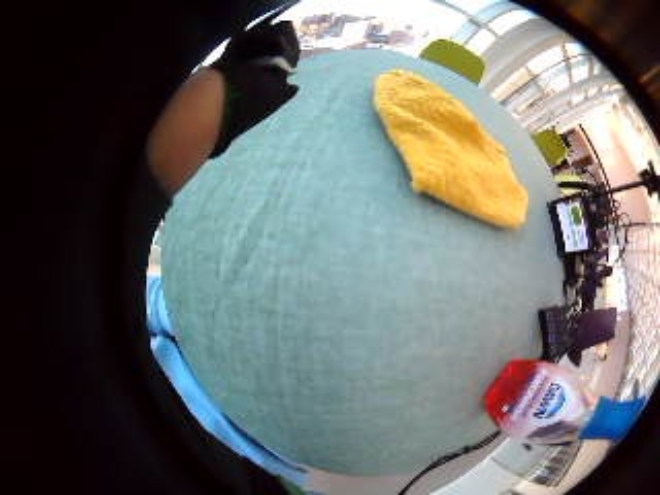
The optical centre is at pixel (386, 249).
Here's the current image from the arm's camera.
Comparing how far pixel (306, 310) and pixel (471, 357) are from the camera, the farther is pixel (471, 357).
From the viewpoint of this photo, pixel (258, 302) is 10.0 centimeters away.
In this photo, of pixel (318, 271) and pixel (493, 285), the one closer to the camera is pixel (318, 271).
The distance between the lens and pixel (382, 215) is 13.3 centimeters.
In this image, the depth of pixel (343, 223) is roughly 12.6 centimeters.
A straight line from pixel (306, 310) to pixel (382, 215) would be 9.4 centimeters long.
distance from pixel (318, 271) to pixel (343, 223) is roughly 4.0 centimeters
